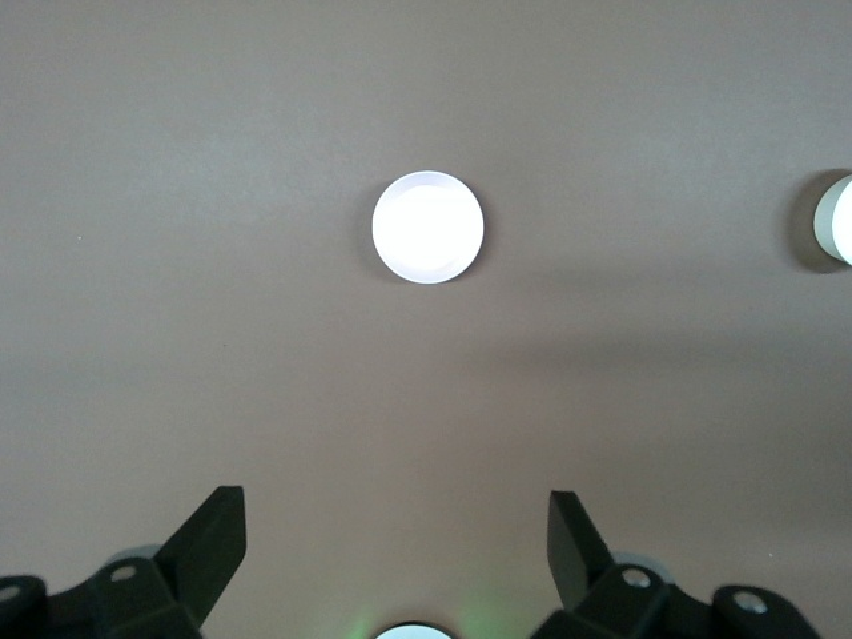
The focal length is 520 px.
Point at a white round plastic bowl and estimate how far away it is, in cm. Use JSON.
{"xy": [427, 218], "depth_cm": 58.6}
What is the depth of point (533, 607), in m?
0.677
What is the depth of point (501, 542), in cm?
66.0
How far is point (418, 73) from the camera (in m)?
0.560
